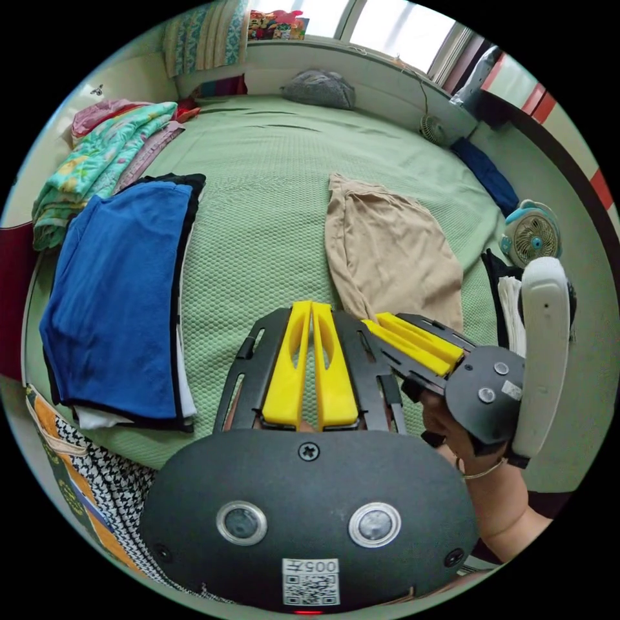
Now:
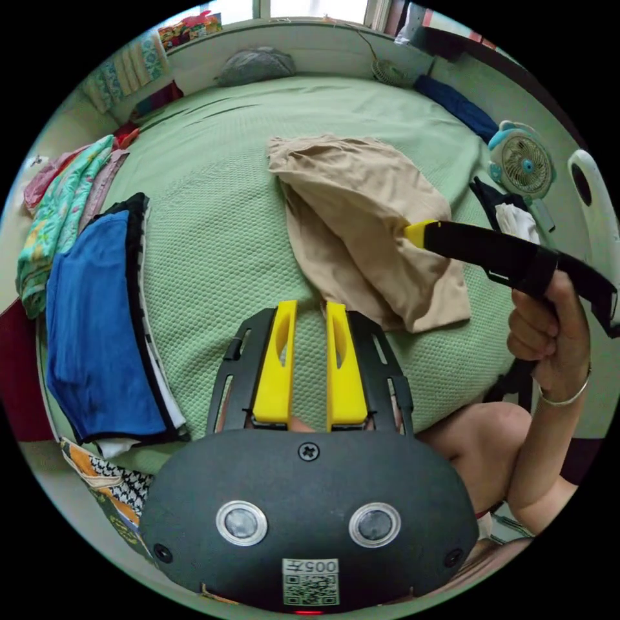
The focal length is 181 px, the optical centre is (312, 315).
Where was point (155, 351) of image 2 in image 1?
[180, 334]
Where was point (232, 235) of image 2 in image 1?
[288, 250]
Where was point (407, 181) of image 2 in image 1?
[434, 244]
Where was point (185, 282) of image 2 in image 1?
[234, 278]
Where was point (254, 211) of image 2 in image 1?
[310, 235]
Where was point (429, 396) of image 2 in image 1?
[420, 426]
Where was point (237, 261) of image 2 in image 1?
[289, 275]
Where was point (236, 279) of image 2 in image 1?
[285, 291]
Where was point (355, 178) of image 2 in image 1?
[396, 232]
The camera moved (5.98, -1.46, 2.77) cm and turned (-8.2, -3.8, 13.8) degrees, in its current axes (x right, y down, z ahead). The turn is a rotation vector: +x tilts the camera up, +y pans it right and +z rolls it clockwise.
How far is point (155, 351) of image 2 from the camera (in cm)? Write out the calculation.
In image 1: (180, 334)
Lens distortion: too large to triangulate
Estimated depth ≈ 18.2 cm
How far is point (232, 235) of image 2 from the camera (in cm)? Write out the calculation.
In image 1: (288, 250)
Lens distortion: too large to triangulate
Estimated depth ≈ 20.7 cm
